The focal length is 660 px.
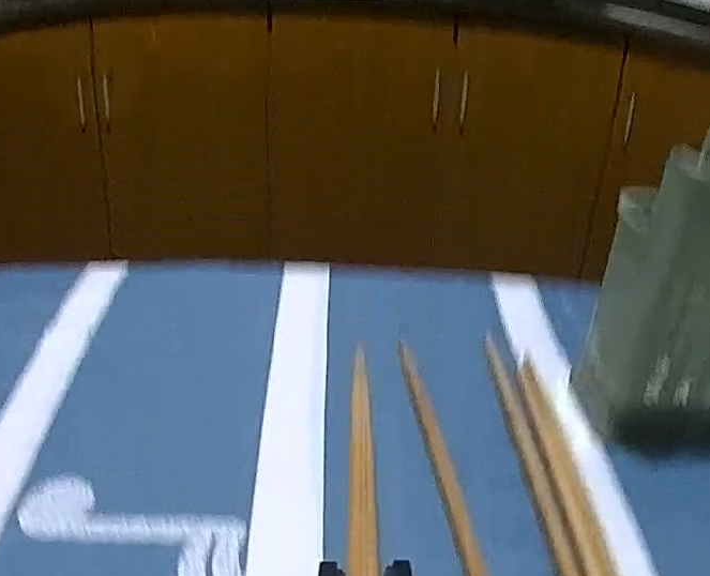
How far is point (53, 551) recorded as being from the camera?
219mm

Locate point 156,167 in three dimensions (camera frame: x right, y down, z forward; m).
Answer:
(-0.443, -0.285, 1.433)

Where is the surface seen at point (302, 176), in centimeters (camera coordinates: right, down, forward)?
(-11.6, -25.3, 145.9)

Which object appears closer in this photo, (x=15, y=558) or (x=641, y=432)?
(x=15, y=558)

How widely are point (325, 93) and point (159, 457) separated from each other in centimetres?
120.5

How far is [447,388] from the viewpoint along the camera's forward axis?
0.326 m

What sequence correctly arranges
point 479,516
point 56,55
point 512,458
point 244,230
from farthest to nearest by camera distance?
point 244,230, point 56,55, point 512,458, point 479,516

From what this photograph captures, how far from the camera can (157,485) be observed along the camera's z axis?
255 millimetres

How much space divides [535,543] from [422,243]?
132.7 centimetres

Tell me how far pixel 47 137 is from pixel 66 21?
275mm

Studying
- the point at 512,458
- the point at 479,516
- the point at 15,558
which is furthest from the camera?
the point at 512,458

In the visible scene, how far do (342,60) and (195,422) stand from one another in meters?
1.179

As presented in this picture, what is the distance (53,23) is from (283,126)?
0.573 meters

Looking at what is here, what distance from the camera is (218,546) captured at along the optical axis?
23.0 centimetres

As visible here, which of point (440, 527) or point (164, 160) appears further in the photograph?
point (164, 160)

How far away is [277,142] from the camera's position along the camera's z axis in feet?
4.664

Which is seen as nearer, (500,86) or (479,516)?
(479,516)

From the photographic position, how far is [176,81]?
1.341 meters

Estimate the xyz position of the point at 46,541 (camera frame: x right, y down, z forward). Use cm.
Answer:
(-12.2, 9.4, 22.4)

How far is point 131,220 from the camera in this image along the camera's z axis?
1492 millimetres

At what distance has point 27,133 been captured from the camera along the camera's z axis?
136.7 cm

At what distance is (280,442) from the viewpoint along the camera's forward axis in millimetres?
283

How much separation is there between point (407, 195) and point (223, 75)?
0.488 meters
